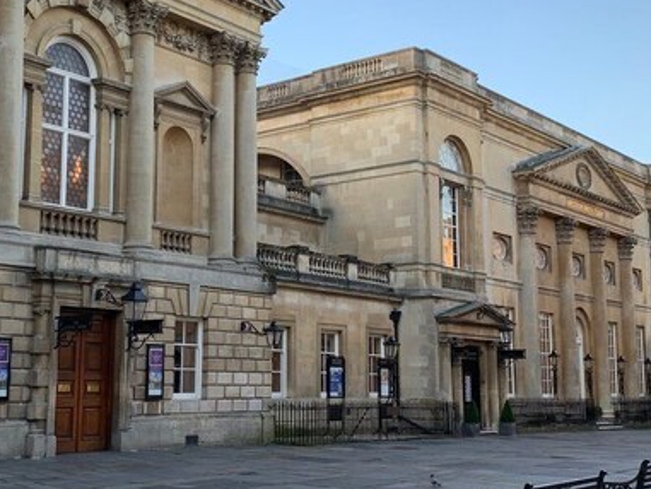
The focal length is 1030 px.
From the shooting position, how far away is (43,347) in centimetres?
2131

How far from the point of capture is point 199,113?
26.9 metres

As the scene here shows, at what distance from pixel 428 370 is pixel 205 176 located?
1255 centimetres

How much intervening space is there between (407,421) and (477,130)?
41.3 feet

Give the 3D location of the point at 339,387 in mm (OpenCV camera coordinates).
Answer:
(399, 4324, 31492)

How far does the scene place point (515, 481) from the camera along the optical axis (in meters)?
18.6

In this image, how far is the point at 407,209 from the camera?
121 ft

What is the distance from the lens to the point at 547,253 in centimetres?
4639

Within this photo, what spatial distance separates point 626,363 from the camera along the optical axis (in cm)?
5240

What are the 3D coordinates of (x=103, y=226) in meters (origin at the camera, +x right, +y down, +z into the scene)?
(-5.19, -0.42, 23.78)

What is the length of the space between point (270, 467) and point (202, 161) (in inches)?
377

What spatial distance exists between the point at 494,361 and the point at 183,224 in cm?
1688

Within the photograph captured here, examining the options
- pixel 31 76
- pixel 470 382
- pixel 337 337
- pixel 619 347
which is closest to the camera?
pixel 31 76

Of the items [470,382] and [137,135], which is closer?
[137,135]

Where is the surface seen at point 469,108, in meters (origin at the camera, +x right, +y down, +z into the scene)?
(5.50, -5.23, 39.93)

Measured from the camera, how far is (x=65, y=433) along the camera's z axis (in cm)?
2225

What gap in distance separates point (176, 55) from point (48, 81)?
4.28 metres

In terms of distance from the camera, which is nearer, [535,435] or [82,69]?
[82,69]

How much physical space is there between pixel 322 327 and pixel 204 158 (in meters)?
7.35

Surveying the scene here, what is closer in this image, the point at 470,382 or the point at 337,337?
the point at 337,337

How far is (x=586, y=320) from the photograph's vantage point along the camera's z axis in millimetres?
49514

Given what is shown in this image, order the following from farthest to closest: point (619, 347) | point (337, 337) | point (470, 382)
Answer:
point (619, 347), point (470, 382), point (337, 337)

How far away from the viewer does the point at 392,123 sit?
37470 mm
